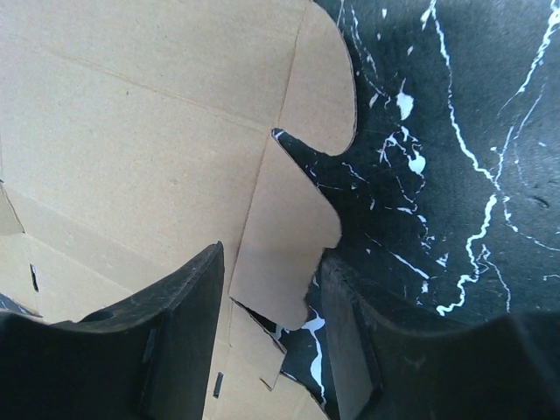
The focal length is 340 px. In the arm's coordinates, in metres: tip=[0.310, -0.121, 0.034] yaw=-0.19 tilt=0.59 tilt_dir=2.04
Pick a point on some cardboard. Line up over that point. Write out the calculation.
Cardboard: pixel (141, 107)
Going straight down, the gripper lands at: (283, 239)
Error right in the picture ≈ -0.072 m
Error up in the picture ≈ 0.057 m
Picture right, in the arm's axes = (cos(yaw), sin(yaw)) = (cos(-0.19), sin(-0.19)) = (0.982, -0.189)
Picture up, in the arm's axes = (-sin(yaw), cos(yaw)) = (0.189, 0.982)
Move = error right × picture right + error up × picture up = -0.072 × (0.982, -0.189) + 0.057 × (0.189, 0.982) = (-0.060, 0.070) m
Goal = tip + move = (0.310, -0.121) + (-0.060, 0.070) = (0.250, -0.051) m
Length of the move = √((-0.060)² + 0.070²) = 0.092 m
Lined up already (within 0.02 m)? 0.092 ≥ 0.02, so no
